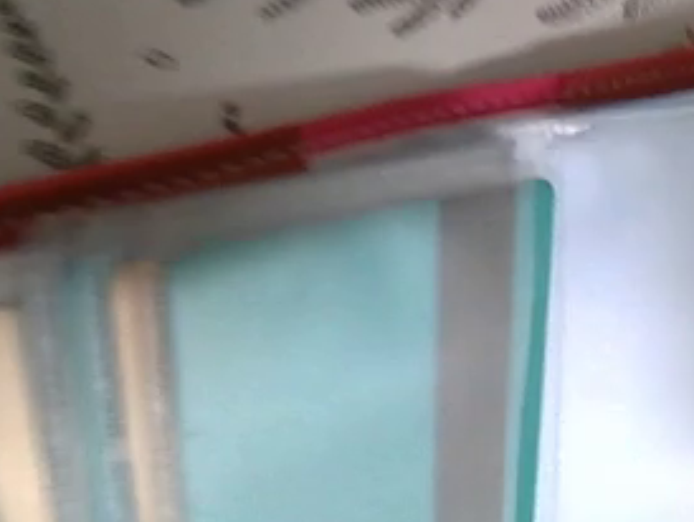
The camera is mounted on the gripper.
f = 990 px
[request] Is the point at (441,122) more distant from the camera than 320 millimetres? (Y/N)
[reply] N
[request] How far from the camera would you say the point at (284,234) is? Don't use digits.
[reply] one hundred eight millimetres
[request] Does the point at (69,239) or the point at (545,307) sit farther from the camera?
[reply] the point at (545,307)
[request] The point at (284,176) and the point at (284,234): distance? Don't use digits.
[reply] eleven millimetres
[request] The point at (441,122) and the point at (231,89): distance? Don't use digits.
[reply] thirty-one millimetres
[request] Work out how far the point at (178,330) is from the camera's viewpoint. Don't use digits.
[reply] one hundred five millimetres
[request] Distance from the point at (545,307) to the point at (69,239)? Don't use digits.
[reply] sixty-five millimetres
[request] Judge whether the point at (231,89) lies more than 300 millimetres away from the camera. (Y/N)
[reply] N
